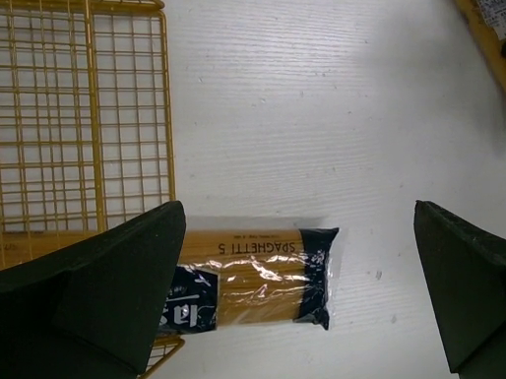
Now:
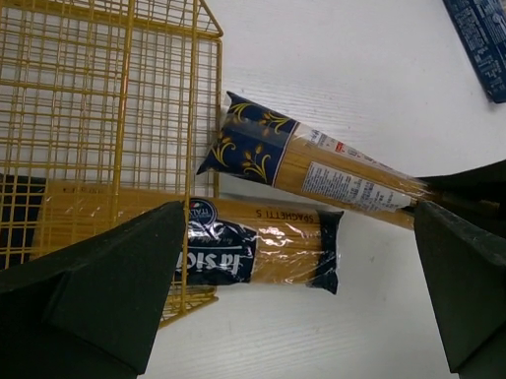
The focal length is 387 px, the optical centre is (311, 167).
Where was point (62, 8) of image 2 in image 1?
out of view
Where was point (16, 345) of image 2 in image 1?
on the gripper
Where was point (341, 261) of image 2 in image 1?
[337, 285]
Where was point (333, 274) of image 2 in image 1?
[322, 311]
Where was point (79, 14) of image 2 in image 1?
out of view
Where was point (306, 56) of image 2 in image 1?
[288, 19]
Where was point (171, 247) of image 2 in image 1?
on the gripper
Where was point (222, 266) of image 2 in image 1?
[176, 320]
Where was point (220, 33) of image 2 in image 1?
[159, 5]
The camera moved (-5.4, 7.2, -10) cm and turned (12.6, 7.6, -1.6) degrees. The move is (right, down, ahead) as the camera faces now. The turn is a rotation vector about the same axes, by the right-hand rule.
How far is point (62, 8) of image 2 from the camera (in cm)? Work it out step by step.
In image 1: out of view, so can't triangulate
Depth by eye ≈ 32.8 cm
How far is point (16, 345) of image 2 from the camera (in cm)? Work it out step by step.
In image 1: it moves with the camera, so can't triangulate
Depth by eye ≈ 6.7 cm
